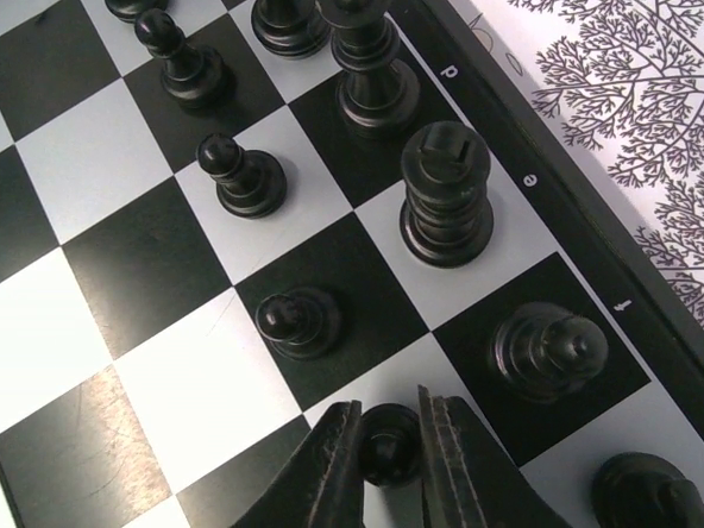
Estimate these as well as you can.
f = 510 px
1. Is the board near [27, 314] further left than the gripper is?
yes
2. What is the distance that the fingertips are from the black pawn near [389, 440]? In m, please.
approx. 0.004 meters
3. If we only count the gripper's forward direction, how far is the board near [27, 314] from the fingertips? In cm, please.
approx. 2.5 centimeters
